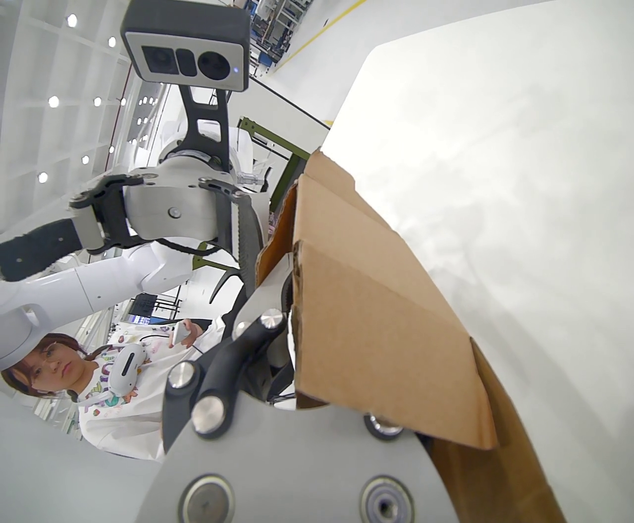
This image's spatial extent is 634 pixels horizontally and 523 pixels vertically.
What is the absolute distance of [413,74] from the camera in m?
0.355

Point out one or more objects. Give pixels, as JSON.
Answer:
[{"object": "carton panel", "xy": [366, 317]}]

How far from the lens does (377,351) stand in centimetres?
6.7

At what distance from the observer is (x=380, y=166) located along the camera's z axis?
371mm

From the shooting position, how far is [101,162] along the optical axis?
532.3 cm

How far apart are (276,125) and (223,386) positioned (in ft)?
5.453

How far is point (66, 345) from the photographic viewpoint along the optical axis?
0.657 meters

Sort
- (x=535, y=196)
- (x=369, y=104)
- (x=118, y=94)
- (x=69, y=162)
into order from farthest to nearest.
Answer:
(x=118, y=94) > (x=69, y=162) > (x=369, y=104) > (x=535, y=196)

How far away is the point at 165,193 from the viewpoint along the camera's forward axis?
0.152 metres

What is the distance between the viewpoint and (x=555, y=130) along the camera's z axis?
0.593ft

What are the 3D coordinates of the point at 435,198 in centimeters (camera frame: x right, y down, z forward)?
(14.5, -5.8, 27.2)

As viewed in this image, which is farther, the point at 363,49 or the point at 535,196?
the point at 363,49

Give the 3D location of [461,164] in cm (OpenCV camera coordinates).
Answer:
(16.6, -9.2, 25.2)

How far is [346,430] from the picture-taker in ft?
0.180

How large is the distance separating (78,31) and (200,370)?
628.0cm

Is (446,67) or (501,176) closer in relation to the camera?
(501,176)

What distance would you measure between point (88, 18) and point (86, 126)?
2.022 meters

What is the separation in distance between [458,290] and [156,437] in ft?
3.002
